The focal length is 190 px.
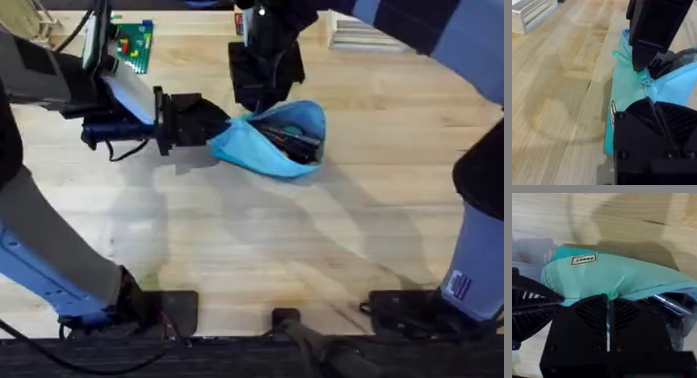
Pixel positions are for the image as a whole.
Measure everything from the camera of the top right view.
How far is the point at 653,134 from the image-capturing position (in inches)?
5.37

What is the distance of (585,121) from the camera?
28.8 centimetres

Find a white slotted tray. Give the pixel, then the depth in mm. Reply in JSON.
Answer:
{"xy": [514, 13], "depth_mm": 417}

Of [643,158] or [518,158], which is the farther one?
[518,158]

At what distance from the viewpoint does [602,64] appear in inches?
16.00

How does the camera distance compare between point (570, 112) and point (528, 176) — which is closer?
point (528, 176)

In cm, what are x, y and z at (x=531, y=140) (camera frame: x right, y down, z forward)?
(-9.9, 6.5, 25.5)

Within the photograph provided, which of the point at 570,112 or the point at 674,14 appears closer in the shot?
the point at 674,14

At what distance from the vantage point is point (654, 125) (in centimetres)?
15.0

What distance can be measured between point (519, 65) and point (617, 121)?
0.976ft

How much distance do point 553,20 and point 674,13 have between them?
0.467m

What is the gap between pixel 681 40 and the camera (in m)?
0.542

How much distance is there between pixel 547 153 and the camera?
0.797ft

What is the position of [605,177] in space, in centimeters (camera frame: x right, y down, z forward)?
(0.2, 10.3, 22.7)

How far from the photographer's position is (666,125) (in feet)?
0.482

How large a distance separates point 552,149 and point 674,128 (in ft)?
0.549

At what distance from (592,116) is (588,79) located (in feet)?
0.304

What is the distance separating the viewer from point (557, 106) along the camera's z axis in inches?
12.02
